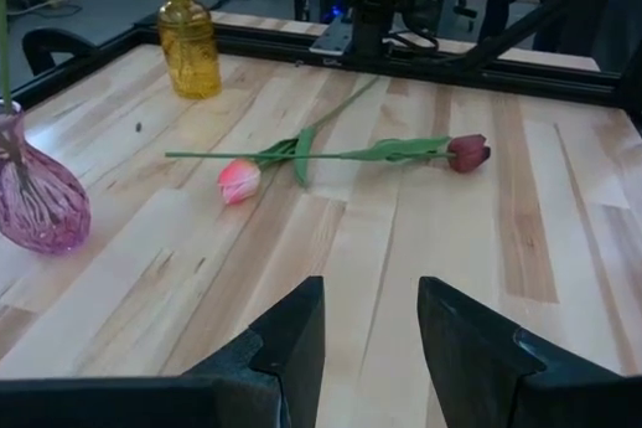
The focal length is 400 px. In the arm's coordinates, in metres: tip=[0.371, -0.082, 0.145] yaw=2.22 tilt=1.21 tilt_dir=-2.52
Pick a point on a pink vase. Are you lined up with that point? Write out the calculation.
Pink vase: pixel (26, 186)
Going straight down, the gripper lands: below the image
Gap right in the image ≈ -0.216 m
Gap up in the image ≈ 0.152 m
Image right, in the arm's axes = (cos(yaw), sin(yaw)) = (cos(2.22), sin(2.22)) = (-0.605, 0.797)
Image up, in the arm's axes = (-sin(yaw), cos(yaw)) = (-0.797, -0.605)
Move = gap right × image right + gap up × image up = -0.216 × (-0.605, 0.797) + 0.152 × (-0.797, -0.605) = (0.010, -0.264) m
Target = tip + move = (0.371, -0.082) + (0.010, -0.264) = (0.381, -0.346) m
Length of the move = √(0.010² + (-0.264)²) = 0.264 m
Lined up (within 0.02 m)? 0.264 ≥ 0.02, so no
